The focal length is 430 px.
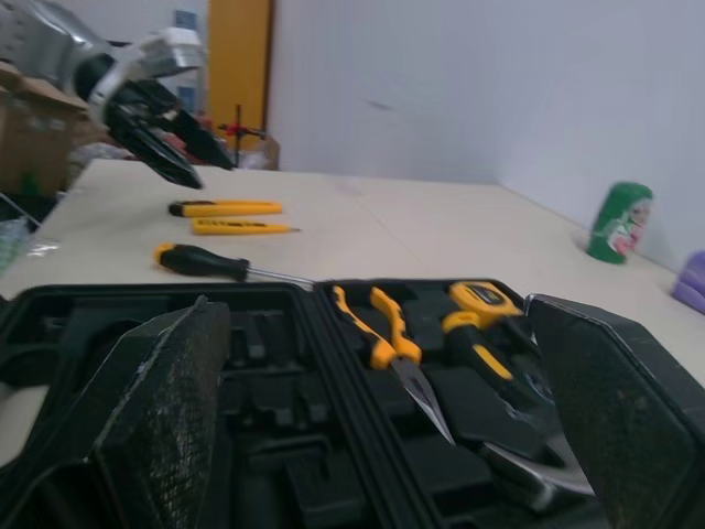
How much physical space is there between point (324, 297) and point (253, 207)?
26.8 centimetres

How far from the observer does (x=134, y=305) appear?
30.0 cm

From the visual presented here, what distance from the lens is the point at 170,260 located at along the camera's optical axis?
38.4 cm

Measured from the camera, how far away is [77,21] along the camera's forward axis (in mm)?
383

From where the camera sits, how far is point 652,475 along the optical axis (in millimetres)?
60

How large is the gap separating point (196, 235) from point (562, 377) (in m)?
0.45

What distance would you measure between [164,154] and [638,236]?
1.948 ft

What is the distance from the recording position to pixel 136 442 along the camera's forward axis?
0.180 feet

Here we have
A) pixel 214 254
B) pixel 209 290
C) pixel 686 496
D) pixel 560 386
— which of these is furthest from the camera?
pixel 214 254

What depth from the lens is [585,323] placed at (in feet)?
0.25

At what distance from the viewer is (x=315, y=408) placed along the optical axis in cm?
23.6

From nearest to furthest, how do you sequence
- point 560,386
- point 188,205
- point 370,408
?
point 560,386
point 370,408
point 188,205

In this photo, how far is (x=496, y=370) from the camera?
27.8 cm

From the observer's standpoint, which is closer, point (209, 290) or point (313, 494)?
point (313, 494)

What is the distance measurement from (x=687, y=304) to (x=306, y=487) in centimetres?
51.8

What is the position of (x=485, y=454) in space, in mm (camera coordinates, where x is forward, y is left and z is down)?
(219, -66, 97)

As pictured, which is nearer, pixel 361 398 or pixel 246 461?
pixel 246 461

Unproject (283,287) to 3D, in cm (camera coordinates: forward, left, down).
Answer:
(34.0, 5.6, 1.8)

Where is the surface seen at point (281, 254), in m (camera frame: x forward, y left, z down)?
(0.461, 0.079, -0.011)

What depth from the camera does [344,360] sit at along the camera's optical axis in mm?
268

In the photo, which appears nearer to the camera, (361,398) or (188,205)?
(361,398)

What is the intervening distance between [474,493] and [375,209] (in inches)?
19.25

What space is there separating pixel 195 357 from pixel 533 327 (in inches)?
2.88
